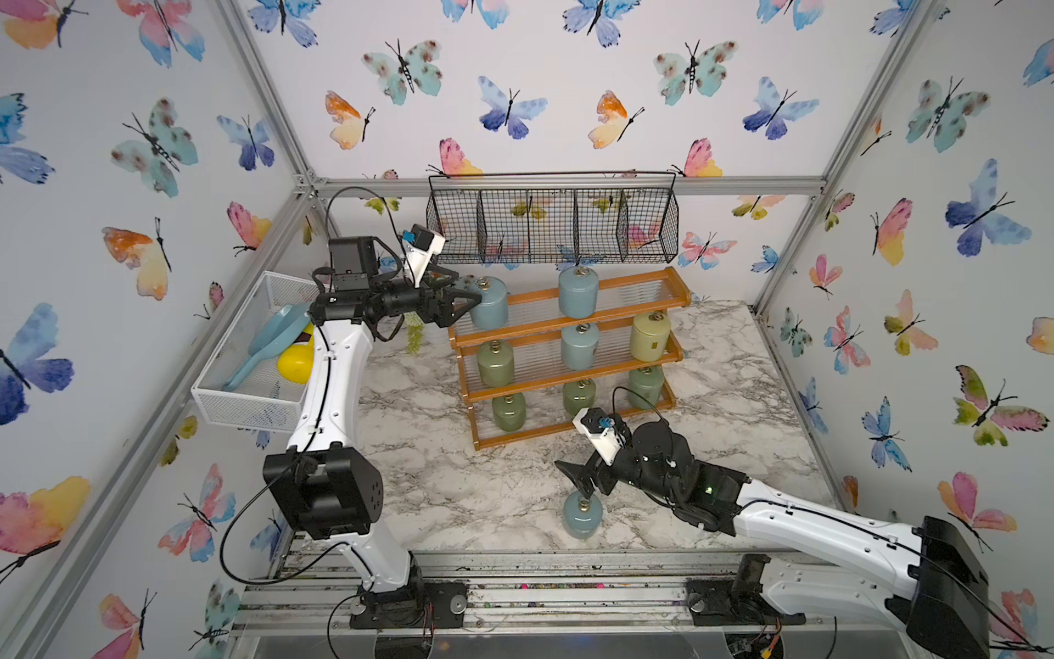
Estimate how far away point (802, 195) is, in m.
0.98
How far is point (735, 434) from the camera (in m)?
0.98
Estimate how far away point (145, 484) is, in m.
0.53
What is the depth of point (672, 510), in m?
0.57
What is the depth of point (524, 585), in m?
0.78
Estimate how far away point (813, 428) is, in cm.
103.3
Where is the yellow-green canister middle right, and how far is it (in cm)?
(649, 336), 87.1 cm
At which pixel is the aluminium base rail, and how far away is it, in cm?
(592, 592), 77.7 cm
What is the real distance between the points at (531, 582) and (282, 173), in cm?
99.7
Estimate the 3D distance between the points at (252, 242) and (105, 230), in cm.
26.8
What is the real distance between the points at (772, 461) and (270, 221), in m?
1.21
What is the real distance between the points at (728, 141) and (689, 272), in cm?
35.2
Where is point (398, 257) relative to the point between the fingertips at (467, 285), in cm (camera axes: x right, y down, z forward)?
-9.0, -3.0, -9.9
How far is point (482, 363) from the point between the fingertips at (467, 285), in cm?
17.2
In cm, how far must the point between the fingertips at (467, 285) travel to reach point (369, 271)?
17.4
